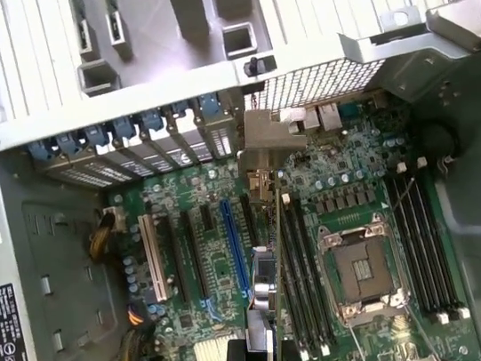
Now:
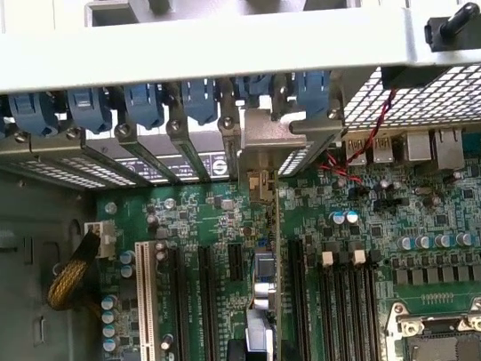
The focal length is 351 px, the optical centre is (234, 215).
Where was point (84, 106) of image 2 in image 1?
[94, 133]
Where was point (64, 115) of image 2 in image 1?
[84, 140]
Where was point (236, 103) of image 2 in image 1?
[174, 116]
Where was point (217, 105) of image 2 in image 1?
[162, 119]
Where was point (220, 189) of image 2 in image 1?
[188, 172]
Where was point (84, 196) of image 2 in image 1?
[99, 194]
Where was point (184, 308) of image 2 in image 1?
[178, 255]
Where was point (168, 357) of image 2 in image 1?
[174, 290]
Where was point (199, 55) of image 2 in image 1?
[143, 100]
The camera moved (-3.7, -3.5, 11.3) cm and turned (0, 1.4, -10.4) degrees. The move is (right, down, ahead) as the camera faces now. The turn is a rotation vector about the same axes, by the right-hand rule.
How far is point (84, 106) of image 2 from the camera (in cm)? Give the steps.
Match in image 1: (94, 133)
Lens distortion: small
Corrected for the turn = (94, 133) rotated by (0, -1.4, 10.4) degrees = (101, 107)
Disparity in x = 101 - 84 = 17 px
Pixels from centre = 101 - 234 = -133 px
Depth = (focal length · move right - pixels from centre · move ahead) / disparity = (351 · (-3.7) - (-133) · 11.3) / 17 = (-1298.7 - (-1502.9)) / 17 = 204.2 / 17 = 12.0 cm
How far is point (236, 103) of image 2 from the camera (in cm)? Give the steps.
Match in image 1: (174, 116)
Lens distortion: small
Corrected for the turn = (174, 116) rotated by (0, -1.4, 10.4) degrees = (184, 106)
Disparity in x = 184 - 236 = -52 px
Pixels from centre = 184 - 234 = -50 px
Depth = (focal length · move right - pixels from centre · move ahead) / disparity = (351 · (-3.7) - (-50) · 11.3) / (-52) = (-1298.7 - (-565)) / (-52) = -733.7 / (-52) = 14.1 cm
